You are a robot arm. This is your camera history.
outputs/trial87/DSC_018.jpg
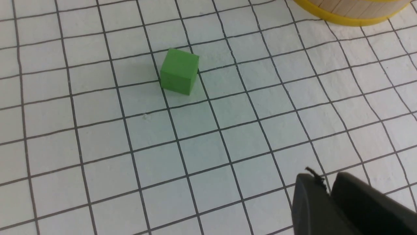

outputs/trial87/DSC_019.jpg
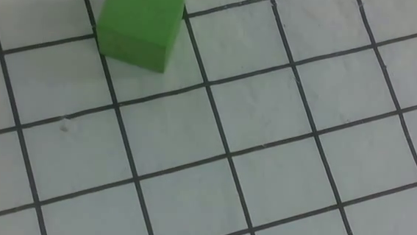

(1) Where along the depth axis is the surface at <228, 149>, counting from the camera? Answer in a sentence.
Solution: Measured from the camera, the surface at <228, 149> is 343 mm away.
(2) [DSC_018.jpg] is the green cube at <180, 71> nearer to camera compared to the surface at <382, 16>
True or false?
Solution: True
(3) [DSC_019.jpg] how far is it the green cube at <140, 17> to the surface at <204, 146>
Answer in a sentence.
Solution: The direct distance between the green cube at <140, 17> and the surface at <204, 146> works out to 72 mm.
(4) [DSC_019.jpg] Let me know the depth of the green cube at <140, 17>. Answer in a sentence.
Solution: The range from the camera to the green cube at <140, 17> is 323 mm.
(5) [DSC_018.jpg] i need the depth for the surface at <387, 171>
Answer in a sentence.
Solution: The camera's distance to the surface at <387, 171> comes out to 362 mm.
